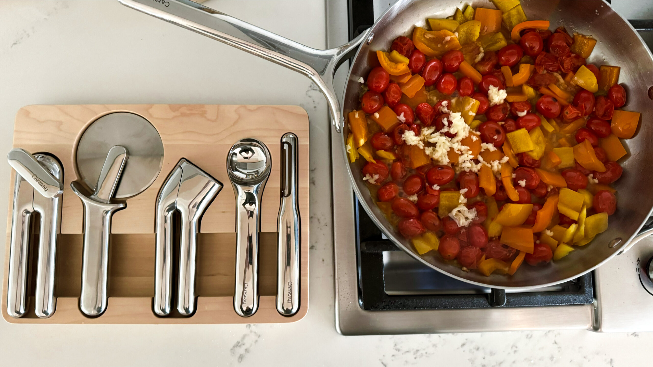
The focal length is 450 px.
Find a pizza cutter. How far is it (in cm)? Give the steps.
Position in the image: (106, 183)
Opposite edges: (84, 312), (127, 112)
Span in pixels = sqrt((127 - 84)^2 + (312 - 112)^2) = 205 px
True span ≈ 19.3 cm
Depth = focal length * true span / span in pixels = 450 * 19.3 / 205 = 42.4 cm
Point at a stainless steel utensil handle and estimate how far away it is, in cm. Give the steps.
Position in the image: (247, 251)
Opposite edges: (245, 316), (248, 187)
Span in pixels = sqrt((248 - 245)^2 + (316 - 187)^2) = 129 px
True span ≈ 11.6 cm
Depth = focal length * true span / span in pixels = 450 * 11.6 / 129 = 40.5 cm
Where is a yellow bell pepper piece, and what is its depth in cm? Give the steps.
Position in the image: (434, 42)
Opposite edges: (413, 39), (460, 44)
Span in pixels = sqrt((460 - 413)^2 + (44 - 39)^2) = 47 px
True span ≈ 4.6 cm
Depth = focal length * true span / span in pixels = 450 * 4.6 / 47 = 44.0 cm
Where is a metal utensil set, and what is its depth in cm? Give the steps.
Position in the image: (171, 214)
Opposite edges: (14, 217), (299, 219)
Span in pixels = sqrt((299 - 14)^2 + (219 - 217)^2) = 285 px
True span ≈ 25.9 cm
Depth = focal length * true span / span in pixels = 450 * 25.9 / 285 = 40.9 cm
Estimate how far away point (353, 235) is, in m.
0.431
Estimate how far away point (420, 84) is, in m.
0.413
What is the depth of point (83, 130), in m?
0.430
